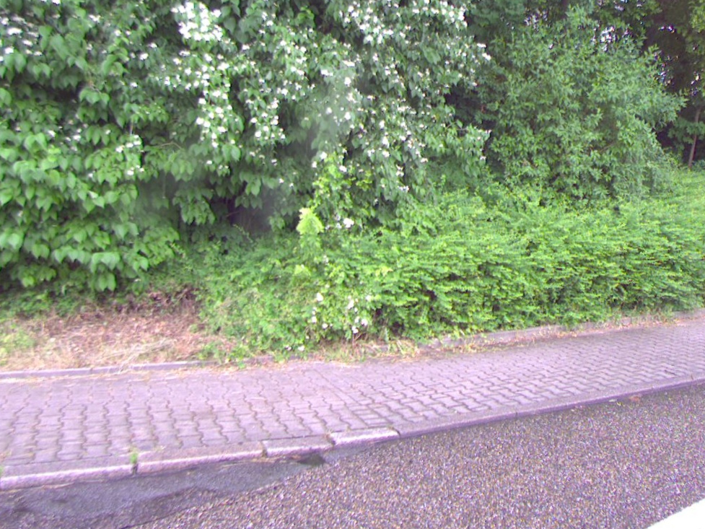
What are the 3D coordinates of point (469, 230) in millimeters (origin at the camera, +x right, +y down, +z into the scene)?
(1258, -352, 7605)

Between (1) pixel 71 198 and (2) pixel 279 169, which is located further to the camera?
(2) pixel 279 169

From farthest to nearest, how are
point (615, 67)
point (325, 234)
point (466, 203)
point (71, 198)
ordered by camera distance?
point (615, 67)
point (466, 203)
point (325, 234)
point (71, 198)

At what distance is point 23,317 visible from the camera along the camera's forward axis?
6.73m

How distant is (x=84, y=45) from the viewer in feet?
21.5

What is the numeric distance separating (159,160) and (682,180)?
8060mm

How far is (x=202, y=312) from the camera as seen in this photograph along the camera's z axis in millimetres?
6773

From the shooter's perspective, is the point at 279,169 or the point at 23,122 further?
the point at 279,169

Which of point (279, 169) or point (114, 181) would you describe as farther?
point (279, 169)

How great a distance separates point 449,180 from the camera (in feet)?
30.1

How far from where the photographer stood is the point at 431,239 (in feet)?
23.8

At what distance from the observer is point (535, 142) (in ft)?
29.4

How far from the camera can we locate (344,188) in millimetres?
7538

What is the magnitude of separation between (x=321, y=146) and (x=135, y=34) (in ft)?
7.38

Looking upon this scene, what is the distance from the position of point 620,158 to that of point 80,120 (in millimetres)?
6462

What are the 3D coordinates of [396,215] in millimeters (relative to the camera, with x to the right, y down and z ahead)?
(494, -521, 7820)

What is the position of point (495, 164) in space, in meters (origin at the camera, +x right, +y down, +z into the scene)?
(2.04, -1.38, 10.06)

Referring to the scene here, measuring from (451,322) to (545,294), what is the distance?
3.84ft

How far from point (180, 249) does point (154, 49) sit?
1.93m

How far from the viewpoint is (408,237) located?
292 inches

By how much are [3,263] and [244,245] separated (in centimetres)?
231

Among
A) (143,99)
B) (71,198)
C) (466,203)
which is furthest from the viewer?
(466,203)

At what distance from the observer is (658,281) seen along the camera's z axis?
864cm
